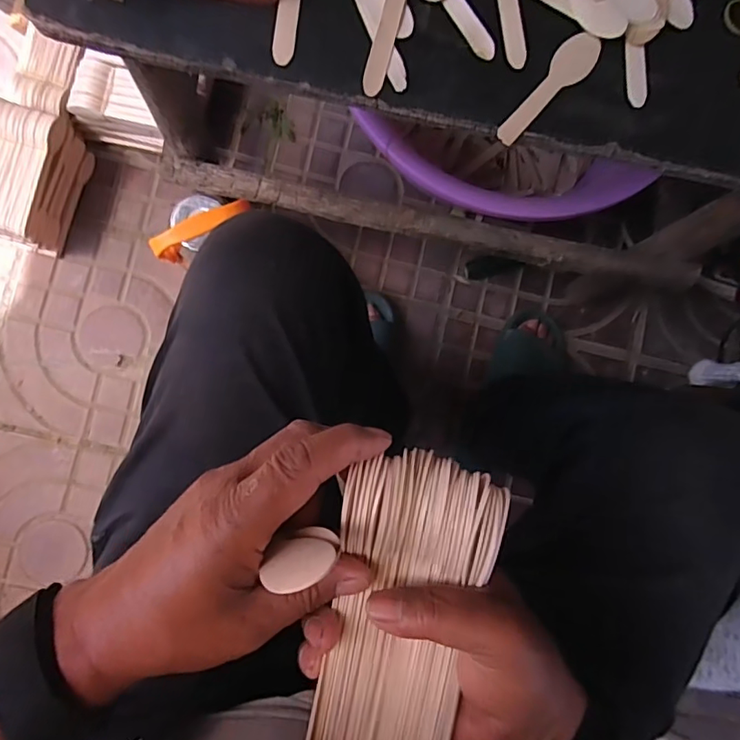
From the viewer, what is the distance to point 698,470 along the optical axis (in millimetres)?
338

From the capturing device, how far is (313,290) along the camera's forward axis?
14.44 inches

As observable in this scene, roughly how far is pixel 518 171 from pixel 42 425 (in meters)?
0.805

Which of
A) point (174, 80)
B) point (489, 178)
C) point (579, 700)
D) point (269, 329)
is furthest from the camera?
point (489, 178)

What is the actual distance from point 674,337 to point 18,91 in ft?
3.472

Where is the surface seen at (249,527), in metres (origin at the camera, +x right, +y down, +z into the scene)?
(-0.047, 0.062, 0.207)

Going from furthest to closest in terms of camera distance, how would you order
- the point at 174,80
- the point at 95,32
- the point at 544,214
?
the point at 544,214 > the point at 174,80 > the point at 95,32

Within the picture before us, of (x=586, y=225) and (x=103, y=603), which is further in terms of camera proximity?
(x=586, y=225)

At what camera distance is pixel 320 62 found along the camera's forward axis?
39.7cm

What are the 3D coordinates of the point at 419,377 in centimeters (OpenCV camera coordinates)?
(7.8, 1.1, 83.0)

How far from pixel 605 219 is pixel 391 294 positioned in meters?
0.377

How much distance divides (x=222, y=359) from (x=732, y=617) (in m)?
0.498

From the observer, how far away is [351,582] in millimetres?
233

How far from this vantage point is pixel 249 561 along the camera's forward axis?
210 millimetres

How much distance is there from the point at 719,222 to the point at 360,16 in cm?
42.1

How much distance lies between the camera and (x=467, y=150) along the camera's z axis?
82.2 cm

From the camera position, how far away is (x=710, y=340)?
2.932 feet

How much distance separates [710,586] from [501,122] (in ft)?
1.167

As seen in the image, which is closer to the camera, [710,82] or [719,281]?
[710,82]

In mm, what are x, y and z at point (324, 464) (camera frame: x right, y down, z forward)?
(-19, 39, 219)

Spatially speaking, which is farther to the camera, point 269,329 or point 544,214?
point 544,214

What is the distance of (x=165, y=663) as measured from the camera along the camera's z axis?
0.215 metres

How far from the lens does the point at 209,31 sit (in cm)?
39.3
